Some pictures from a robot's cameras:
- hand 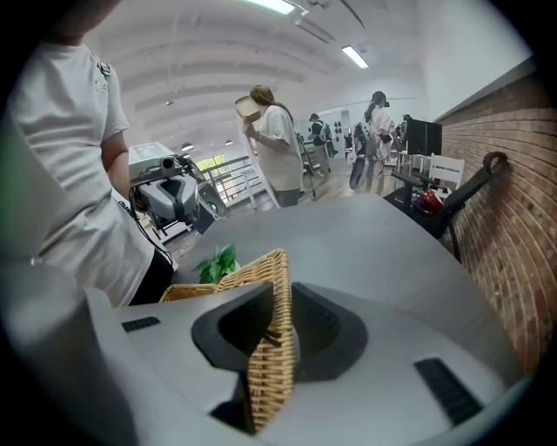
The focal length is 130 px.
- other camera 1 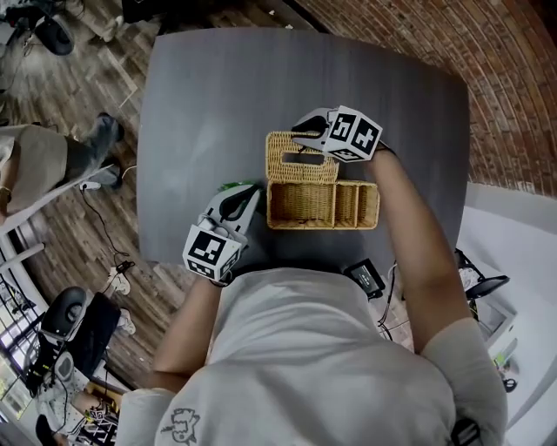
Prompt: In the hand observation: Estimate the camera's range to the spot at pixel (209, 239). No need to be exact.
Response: About 0.48 m

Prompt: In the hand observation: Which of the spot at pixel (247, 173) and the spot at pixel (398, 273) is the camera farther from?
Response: The spot at pixel (247, 173)

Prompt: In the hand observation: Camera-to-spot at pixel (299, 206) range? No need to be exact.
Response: About 0.56 m

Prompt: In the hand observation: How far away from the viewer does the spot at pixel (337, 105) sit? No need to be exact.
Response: About 3.35 m

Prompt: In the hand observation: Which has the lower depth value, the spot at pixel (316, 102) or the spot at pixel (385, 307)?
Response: The spot at pixel (385, 307)

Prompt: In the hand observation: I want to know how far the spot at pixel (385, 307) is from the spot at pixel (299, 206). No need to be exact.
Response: About 0.46 m

